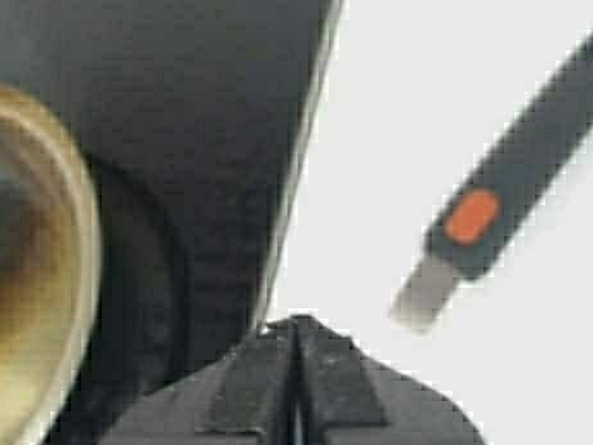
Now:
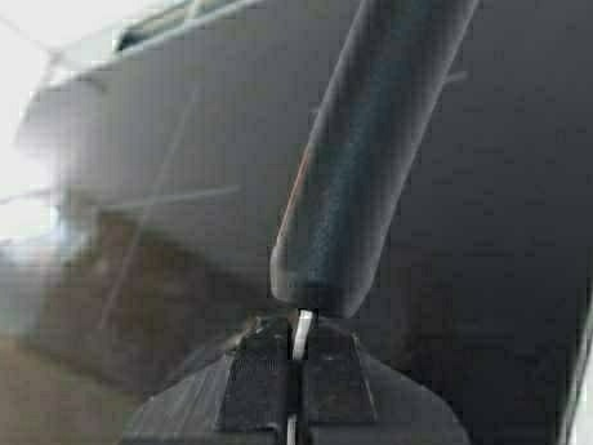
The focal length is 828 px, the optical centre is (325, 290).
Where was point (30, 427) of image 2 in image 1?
out of view
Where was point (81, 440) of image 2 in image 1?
out of view
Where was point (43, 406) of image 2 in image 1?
out of view
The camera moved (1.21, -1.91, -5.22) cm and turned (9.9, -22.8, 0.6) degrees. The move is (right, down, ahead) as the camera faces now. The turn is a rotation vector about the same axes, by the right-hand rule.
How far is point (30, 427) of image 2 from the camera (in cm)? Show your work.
Match in image 1: out of view, so can't triangulate
Depth ≈ 66.3 cm
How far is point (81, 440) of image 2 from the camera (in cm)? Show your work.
Match in image 1: out of view, so can't triangulate
Depth ≈ 59.9 cm
